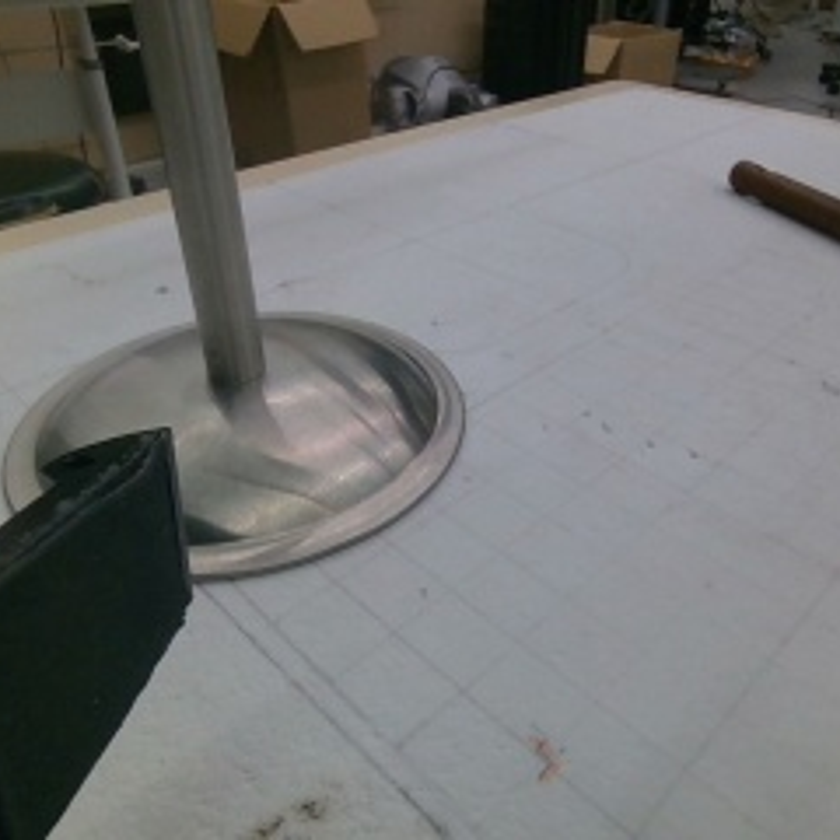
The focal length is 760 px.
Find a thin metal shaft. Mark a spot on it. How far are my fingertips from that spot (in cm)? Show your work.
Where the fingertips would meet: at (537, 470), depth ~ 11.4 cm
Thin metal shaft: at (211, 166), depth ~ 21.7 cm
Ahead = object depth - fingertip depth = 21.7 - 11.4 = 10.3 cm
Right of the fingertips ~ -8.4 cm
Down from the fingertips ~ -8.0 cm
Distance = sqrt(ahead**2 + right**2 + down**2) = sqrt(10.3**2 + (-8.4)**2 + (-8.0)**2) = 15.5 cm
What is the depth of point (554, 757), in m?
0.162
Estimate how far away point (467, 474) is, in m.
0.242
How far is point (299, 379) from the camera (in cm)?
27.0
